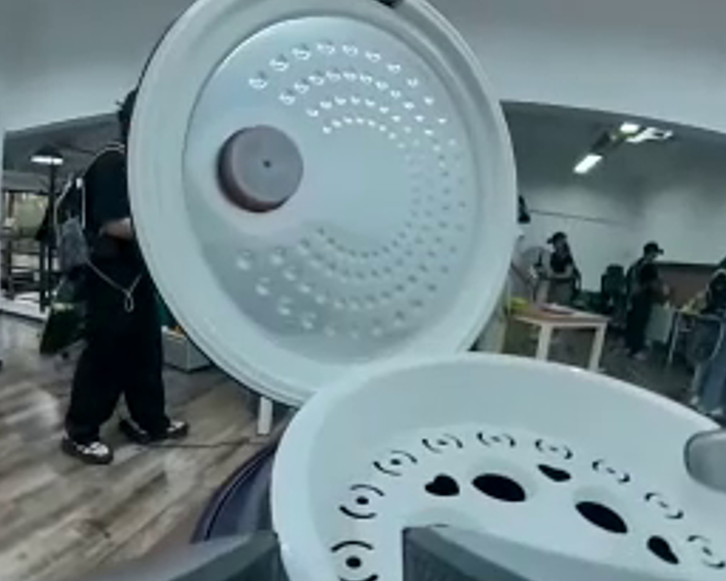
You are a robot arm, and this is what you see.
the tray at x=551, y=486 depth value (cm):
16
z offset the spot at pixel x=588, y=174 from the spot at pixel x=415, y=418 (cm):
502
camera range to the spot at pixel x=38, y=474 (cm):
145
the spot at pixel x=245, y=435 camera distance (cm):
209
direct distance the tray at x=551, y=486–the spot at pixel x=245, y=435 (cm):
215
